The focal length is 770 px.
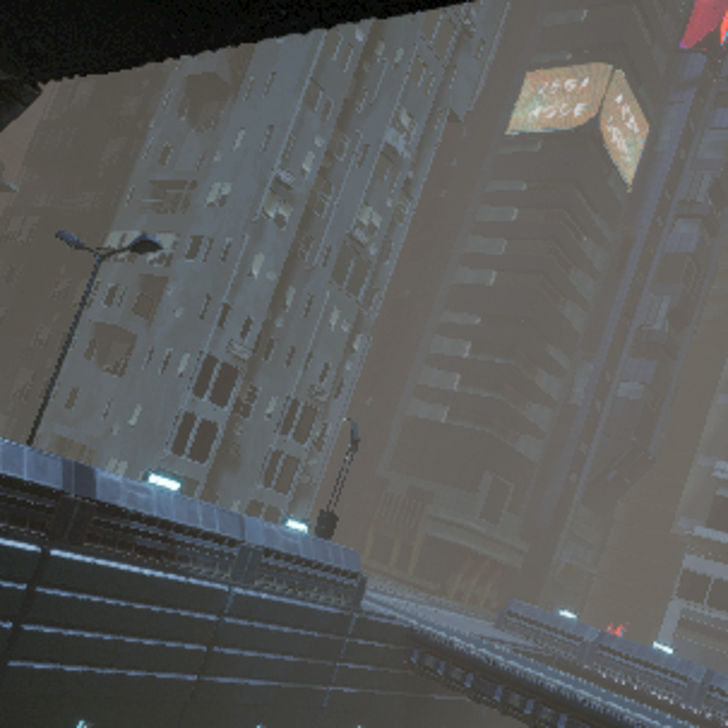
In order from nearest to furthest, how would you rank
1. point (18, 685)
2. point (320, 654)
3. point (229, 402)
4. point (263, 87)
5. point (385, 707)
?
point (18, 685)
point (320, 654)
point (385, 707)
point (229, 402)
point (263, 87)

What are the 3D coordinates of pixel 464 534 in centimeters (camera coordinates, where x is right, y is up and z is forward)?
(763, -1292, 5580)

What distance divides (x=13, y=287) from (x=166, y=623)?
33.9m

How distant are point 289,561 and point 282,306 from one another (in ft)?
69.0

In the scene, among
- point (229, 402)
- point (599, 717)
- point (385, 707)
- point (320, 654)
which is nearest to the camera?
point (599, 717)

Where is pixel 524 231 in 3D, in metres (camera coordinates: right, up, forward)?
(13.33, 10.21, 64.68)

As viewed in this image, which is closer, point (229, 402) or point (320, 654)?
point (320, 654)

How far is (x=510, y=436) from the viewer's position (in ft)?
205

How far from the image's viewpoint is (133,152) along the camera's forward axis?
49624mm

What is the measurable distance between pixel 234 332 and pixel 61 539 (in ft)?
69.3

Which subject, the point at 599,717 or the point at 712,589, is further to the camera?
the point at 712,589

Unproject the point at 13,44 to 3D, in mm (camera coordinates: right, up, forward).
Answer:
(-5361, 4756, 13643)

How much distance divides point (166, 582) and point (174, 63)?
123 ft

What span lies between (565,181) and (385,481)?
28399 millimetres

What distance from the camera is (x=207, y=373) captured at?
39017 millimetres

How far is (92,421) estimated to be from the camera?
146 feet

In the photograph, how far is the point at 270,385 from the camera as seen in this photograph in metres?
43.5

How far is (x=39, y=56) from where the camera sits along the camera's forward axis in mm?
13678

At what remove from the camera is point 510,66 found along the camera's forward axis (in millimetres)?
71036

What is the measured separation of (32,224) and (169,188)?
10239 millimetres

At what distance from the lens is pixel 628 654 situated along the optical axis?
123ft

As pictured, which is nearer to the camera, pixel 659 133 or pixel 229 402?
pixel 229 402

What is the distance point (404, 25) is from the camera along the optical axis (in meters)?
48.0
